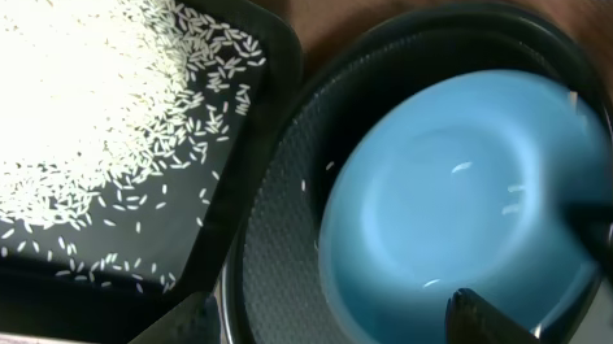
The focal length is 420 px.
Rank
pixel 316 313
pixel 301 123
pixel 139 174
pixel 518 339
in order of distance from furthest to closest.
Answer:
pixel 316 313 > pixel 301 123 > pixel 139 174 > pixel 518 339

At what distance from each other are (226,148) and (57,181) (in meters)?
0.09

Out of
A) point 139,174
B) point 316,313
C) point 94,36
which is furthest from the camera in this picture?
point 316,313

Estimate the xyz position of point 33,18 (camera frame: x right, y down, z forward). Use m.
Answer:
(-0.131, -0.074, 0.209)

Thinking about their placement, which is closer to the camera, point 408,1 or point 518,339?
point 518,339

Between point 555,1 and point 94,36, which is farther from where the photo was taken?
point 555,1

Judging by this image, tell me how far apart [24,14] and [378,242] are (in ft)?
0.78

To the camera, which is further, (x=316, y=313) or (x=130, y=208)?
(x=316, y=313)

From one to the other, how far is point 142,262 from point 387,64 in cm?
19.6

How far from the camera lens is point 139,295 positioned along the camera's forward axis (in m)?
0.26

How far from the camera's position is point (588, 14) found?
0.33 meters

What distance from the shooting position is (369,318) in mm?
282

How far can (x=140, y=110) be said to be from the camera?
23.4 cm

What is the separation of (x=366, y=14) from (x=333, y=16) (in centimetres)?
2.4

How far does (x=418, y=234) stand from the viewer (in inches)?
11.82

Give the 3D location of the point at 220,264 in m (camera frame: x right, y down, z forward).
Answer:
(-0.051, 0.054, 0.255)

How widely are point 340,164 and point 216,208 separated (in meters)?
0.09

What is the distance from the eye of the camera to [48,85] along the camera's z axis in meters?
0.22

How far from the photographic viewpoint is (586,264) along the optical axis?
0.952 feet

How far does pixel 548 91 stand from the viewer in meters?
0.27

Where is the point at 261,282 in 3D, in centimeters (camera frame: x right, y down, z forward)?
(-2.9, 7.3, 28.3)

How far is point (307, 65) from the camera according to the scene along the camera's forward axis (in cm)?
26.0

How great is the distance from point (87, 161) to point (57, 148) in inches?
0.59
